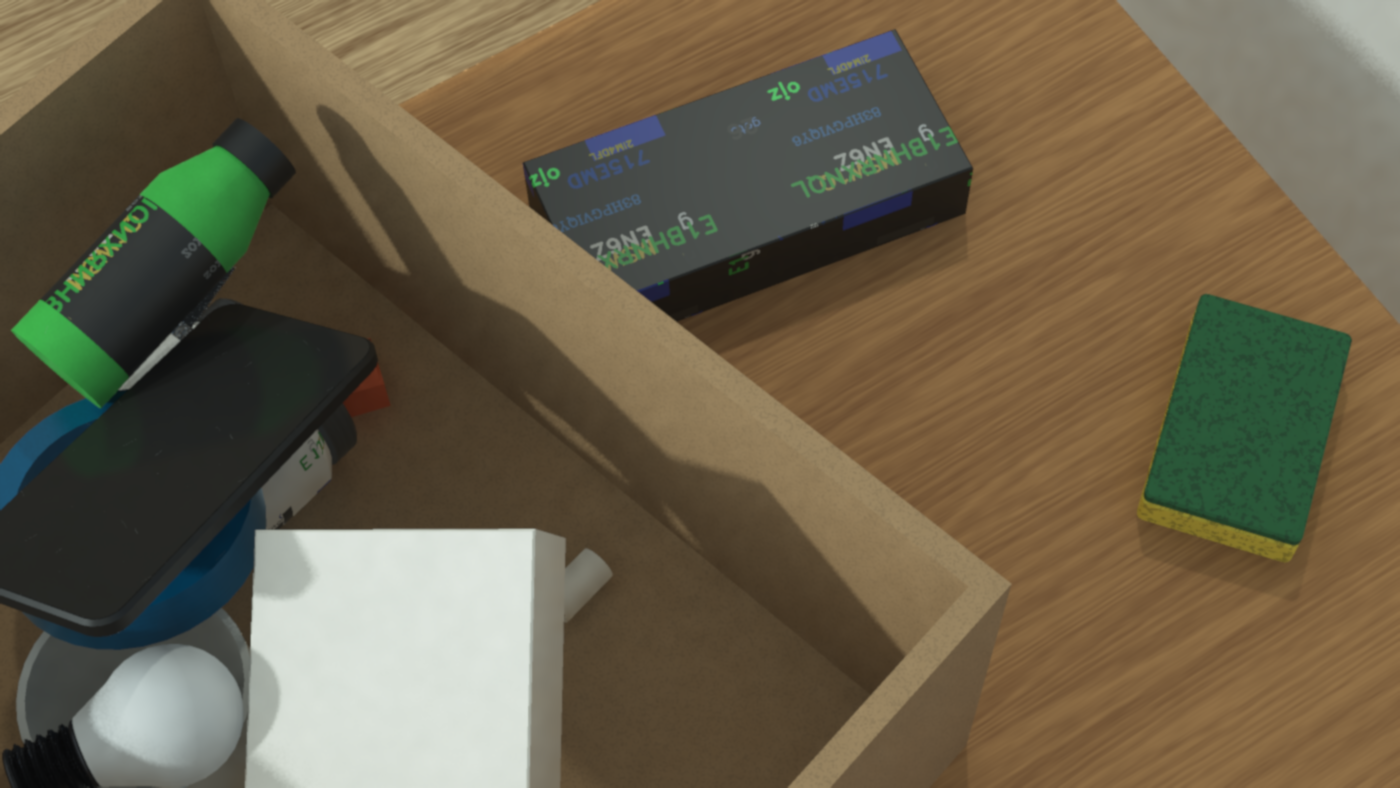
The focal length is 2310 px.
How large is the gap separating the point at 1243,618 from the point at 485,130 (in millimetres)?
399

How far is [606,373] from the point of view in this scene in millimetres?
872

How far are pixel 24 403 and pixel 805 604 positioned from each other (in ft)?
1.129

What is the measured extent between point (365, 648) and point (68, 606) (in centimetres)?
10.0

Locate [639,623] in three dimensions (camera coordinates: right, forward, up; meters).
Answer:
(-0.025, 0.940, -0.093)

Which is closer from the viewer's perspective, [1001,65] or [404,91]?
[1001,65]

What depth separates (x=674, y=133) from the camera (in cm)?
100.3

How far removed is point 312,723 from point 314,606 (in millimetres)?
40

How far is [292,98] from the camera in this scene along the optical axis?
904 millimetres

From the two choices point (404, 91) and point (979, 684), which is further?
point (404, 91)

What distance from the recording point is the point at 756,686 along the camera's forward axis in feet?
3.040

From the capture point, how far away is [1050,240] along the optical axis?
1021 mm

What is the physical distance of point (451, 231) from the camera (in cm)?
88.2

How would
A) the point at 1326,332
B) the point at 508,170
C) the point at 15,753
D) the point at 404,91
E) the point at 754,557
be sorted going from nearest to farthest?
the point at 15,753 → the point at 754,557 → the point at 1326,332 → the point at 508,170 → the point at 404,91

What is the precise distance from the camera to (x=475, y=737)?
2.557 ft

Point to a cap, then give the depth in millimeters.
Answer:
(583, 581), 932 millimeters

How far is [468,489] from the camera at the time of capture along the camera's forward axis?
0.968 metres

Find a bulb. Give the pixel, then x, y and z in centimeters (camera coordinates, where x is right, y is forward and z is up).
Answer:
(140,727), at (-18.8, 77.5, -11.2)

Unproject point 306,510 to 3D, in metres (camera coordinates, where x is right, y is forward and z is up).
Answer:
(-0.164, 0.965, -0.049)
